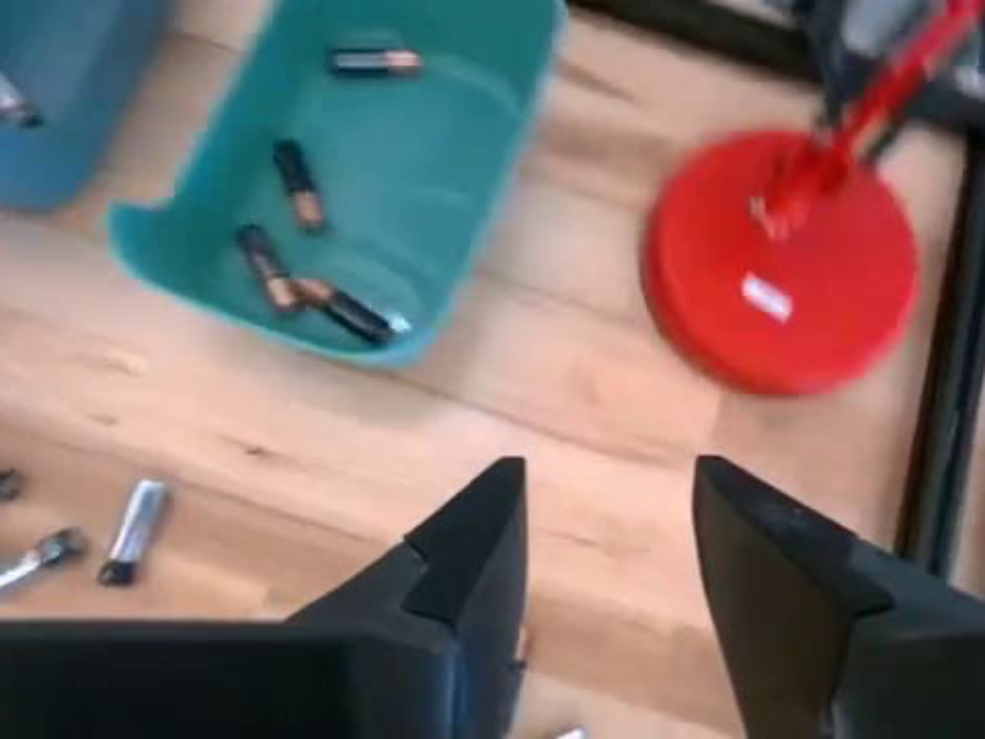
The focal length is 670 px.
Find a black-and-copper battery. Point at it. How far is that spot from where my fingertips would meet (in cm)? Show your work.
Where the fingertips would meet: pixel (608, 491), depth ≈ 10.9 cm
Black-and-copper battery: pixel (255, 243), depth ≈ 34.1 cm
Ahead = object depth - fingertip depth = 34.1 - 10.9 = 23.2 cm
Right of the fingertips ≈ -15.8 cm
Down from the fingertips ≈ -8.7 cm
Straight-line distance = √(ahead² + right² + down²) = √(23.2² + (-15.8)² + (-8.7)²) = 29.4 cm
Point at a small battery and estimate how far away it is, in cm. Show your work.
Position in the image: (360, 62)
Edge pixels: (331, 61), (421, 61)
Apparent size = 421 - 331 = 90 px
Actual size ≈ 4.9 cm
Distance from the camera = focal length · actual size / apparent size = 670 · 4.9 / 90 = 36.5 cm
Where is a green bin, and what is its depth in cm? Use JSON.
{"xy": [409, 140], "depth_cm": 36.8}
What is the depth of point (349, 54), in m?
0.364
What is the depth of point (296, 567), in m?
0.322
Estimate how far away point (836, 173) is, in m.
0.295
